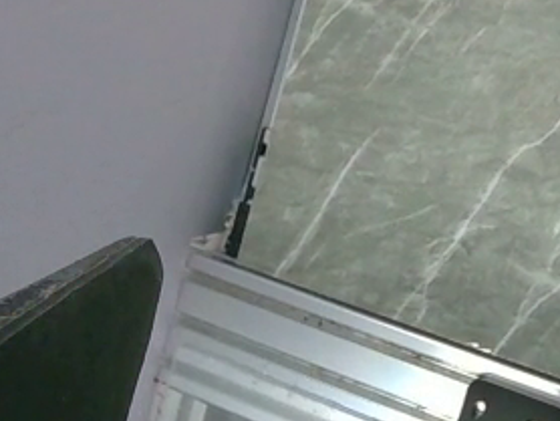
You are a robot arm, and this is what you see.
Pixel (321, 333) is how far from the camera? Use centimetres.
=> 49.4
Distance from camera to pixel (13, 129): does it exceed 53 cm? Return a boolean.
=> False
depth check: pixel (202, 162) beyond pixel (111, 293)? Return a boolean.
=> True
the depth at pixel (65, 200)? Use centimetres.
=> 39.7
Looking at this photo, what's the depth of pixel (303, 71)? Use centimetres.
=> 49.5
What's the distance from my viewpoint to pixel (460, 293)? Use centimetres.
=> 45.7
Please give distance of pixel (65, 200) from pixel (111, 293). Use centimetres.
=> 27.9
